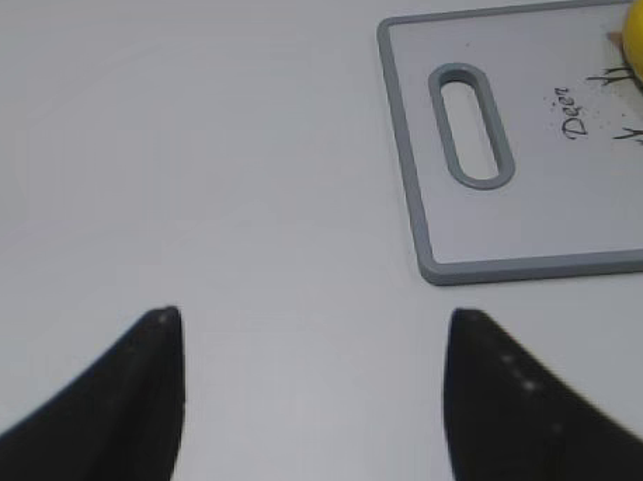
Report the distance the cutting board near (591,183) lies ahead of the fingertips along the gripper's heading.
Options: 62.1 cm | 27.9 cm | 41.6 cm
27.9 cm

In this picture, the cutting board near (591,183) is left of the gripper or right?
Options: left | right
right

